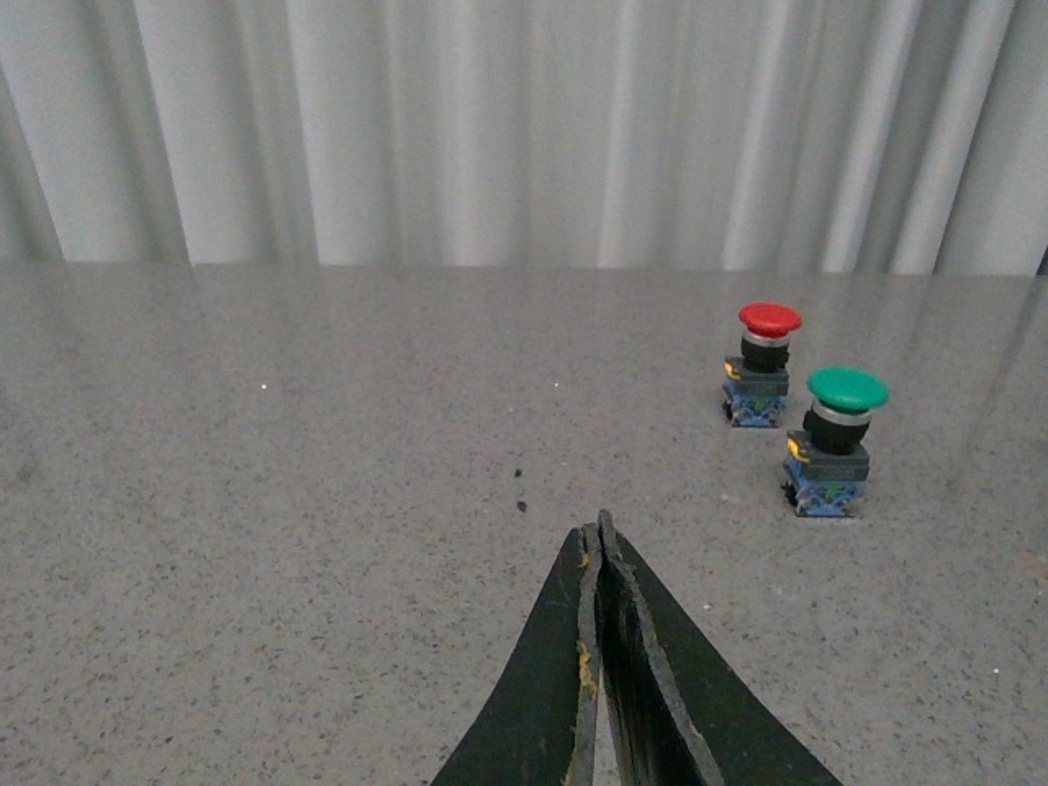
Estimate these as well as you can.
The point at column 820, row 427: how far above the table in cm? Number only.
5.2
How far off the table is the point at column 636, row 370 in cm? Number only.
0.0
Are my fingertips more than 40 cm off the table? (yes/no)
No.
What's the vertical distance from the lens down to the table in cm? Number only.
22.2
